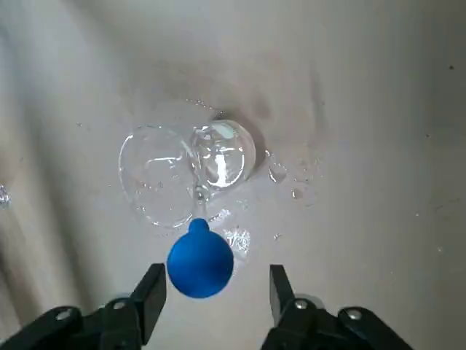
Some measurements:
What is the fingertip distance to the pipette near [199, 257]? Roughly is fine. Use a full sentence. From the end effector fingertips to the pipette near [199, 257] it is 1 inch.
